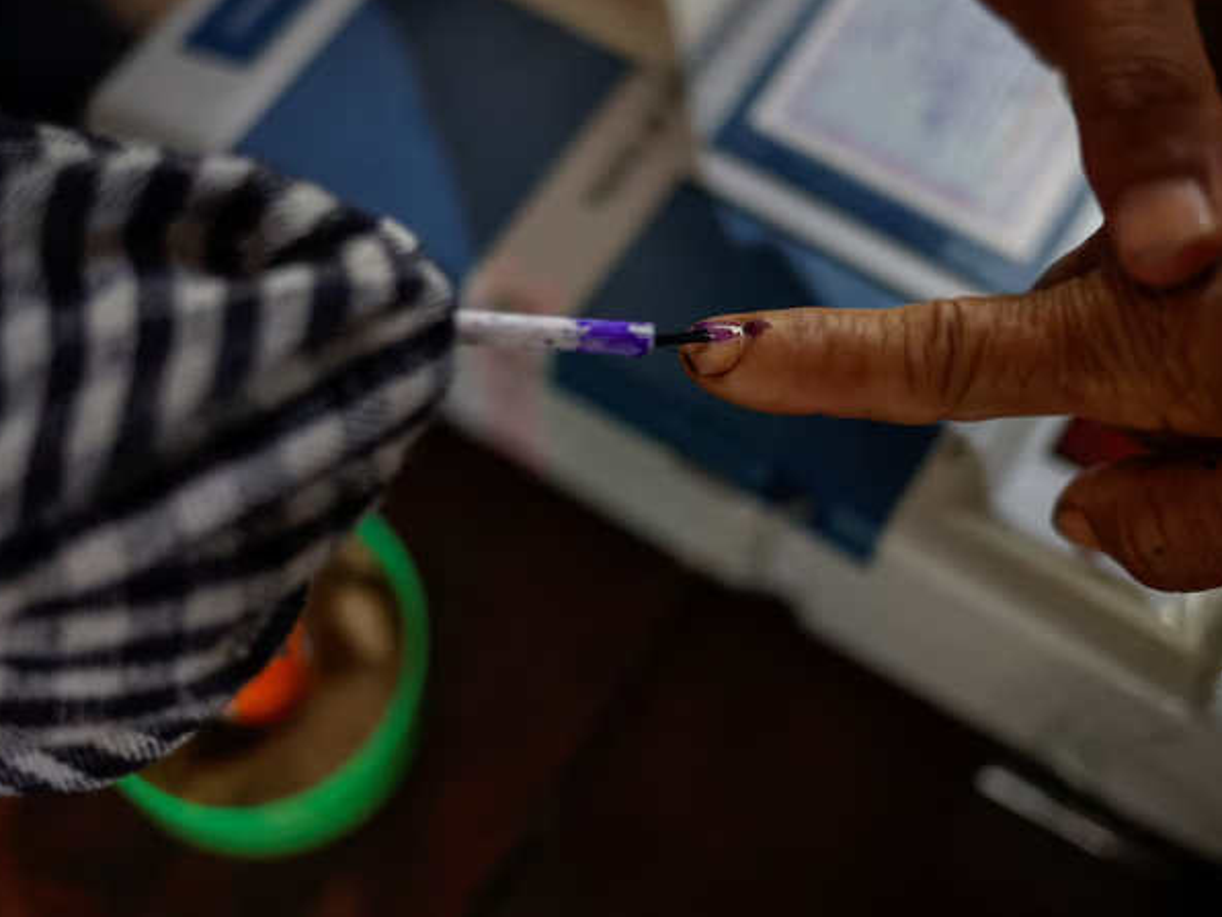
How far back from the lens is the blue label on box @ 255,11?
68.3 cm
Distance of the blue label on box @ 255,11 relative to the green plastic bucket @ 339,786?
28.7 cm
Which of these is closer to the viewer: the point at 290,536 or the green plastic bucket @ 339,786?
the point at 290,536
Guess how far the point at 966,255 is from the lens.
62.6 cm
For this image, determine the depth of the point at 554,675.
66.6 cm
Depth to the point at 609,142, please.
66.0 cm
